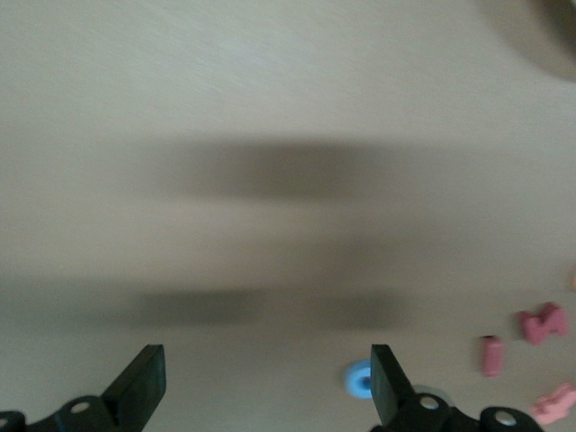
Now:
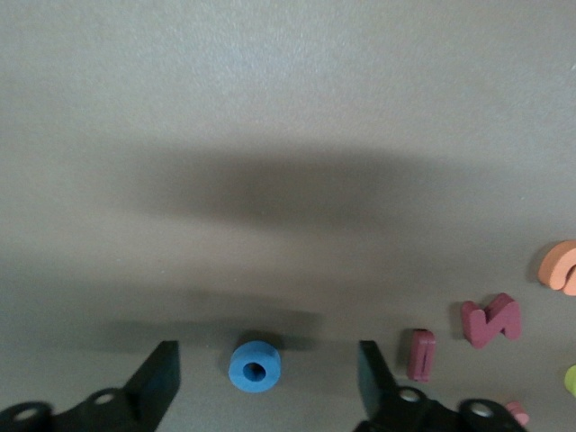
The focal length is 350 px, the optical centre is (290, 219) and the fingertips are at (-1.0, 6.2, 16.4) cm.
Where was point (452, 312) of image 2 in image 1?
[511, 320]
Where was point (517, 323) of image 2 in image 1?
[564, 324]
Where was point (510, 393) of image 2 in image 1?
[565, 376]
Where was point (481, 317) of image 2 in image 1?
[535, 322]
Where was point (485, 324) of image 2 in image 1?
[539, 327]
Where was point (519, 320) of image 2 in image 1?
[566, 322]
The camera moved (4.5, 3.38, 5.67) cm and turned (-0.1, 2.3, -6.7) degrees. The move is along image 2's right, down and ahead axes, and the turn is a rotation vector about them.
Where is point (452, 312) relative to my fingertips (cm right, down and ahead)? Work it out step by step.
Match in image 1: (511, 320)
Lens distortion: small
With the camera's turn undone = (511, 320) rotated by (0.1, -2.3, 6.7) degrees = (479, 341)
Shift in y = 341 - 312 = 29 px
Pixels from centre = 341 - 219 = 122 px
Depth = (focal length * move down - pixels from centre * move ahead) / shift = (350 * 3.38 - 122 * 5.67) / 29 = (1183 - 691.74) / 29 = 491.26 / 29 = 16.9 cm
Right of the camera = (x - centre x) * depth / focal length = (452 - 290) * 16.9 / 350 = 7.8 cm
Down from the camera = (y - centre y) * depth / focal length = (312 - 219) * 16.9 / 350 = 4.5 cm
Offset = (right, down, depth) - fingertips = (7.8, 4.5, 16.9) - (-1.0, 6.2, 16.4) = (8.8, -1.7, 0.5) cm
Between the fingers? no
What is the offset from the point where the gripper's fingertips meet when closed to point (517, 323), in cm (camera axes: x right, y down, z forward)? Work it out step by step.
Match in image 1: (564, 324)
Lens distortion: small
With the camera's turn undone = (564, 324) rotated by (0.1, -2.3, 6.7) degrees = (528, 350)
Shift in y = 350 - 323 = 27 px
Pixels from centre = 350 - 219 = 131 px
Depth = (focal length * move down - pixels from centre * move ahead) / shift = (350 * 3.38 - 131 * 5.67) / 27 = (1183 - 742.77) / 27 = 440.23 / 27 = 16.3 cm
Right of the camera = (x - centre x) * depth / focal length = (517 - 290) * 16.3 / 350 = 10.6 cm
Down from the camera = (y - centre y) * depth / focal length = (323 - 219) * 16.3 / 350 = 4.8 cm
Offset = (right, down, depth) - fingertips = (10.6, 4.8, 16.3) - (-1.0, 6.2, 16.4) = (11.6, -1.4, -0.1) cm
Between the fingers? no
